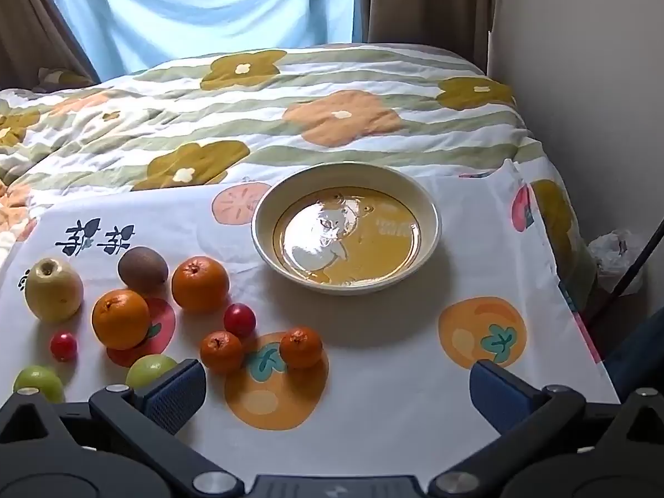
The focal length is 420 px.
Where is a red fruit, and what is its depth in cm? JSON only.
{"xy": [238, 316], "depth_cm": 37.5}
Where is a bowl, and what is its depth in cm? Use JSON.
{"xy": [345, 228], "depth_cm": 46.9}
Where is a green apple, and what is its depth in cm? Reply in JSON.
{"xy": [35, 375], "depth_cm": 30.9}
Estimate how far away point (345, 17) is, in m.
1.519
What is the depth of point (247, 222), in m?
0.491
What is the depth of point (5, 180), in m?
0.945
